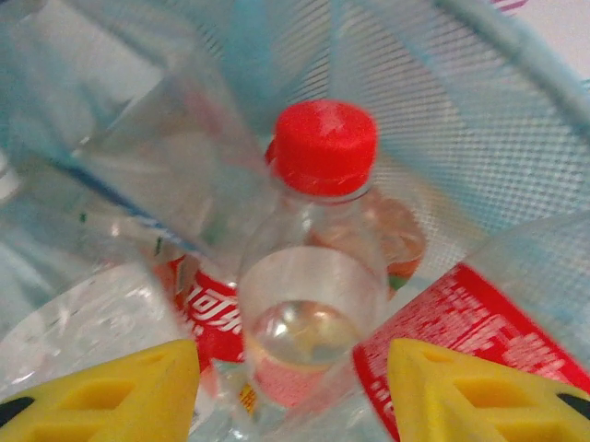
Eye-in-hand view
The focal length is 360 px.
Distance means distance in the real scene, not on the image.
The estimated distance from point (105,405) to point (501,379) is 8 cm.
Measured from the camera, point (159,250) is 14 cm away.
Between point (501,379) and point (94,234), the object deeper in the scene is point (94,234).
The distance of point (553,45) from point (94,234) is about 35 cm.
From the lens, point (506,377) is about 7 cm away.
By my estimate, point (553,45) is 28 cm from the camera.
A string stretched from point (159,250) to point (506,377) would measure 12 cm.
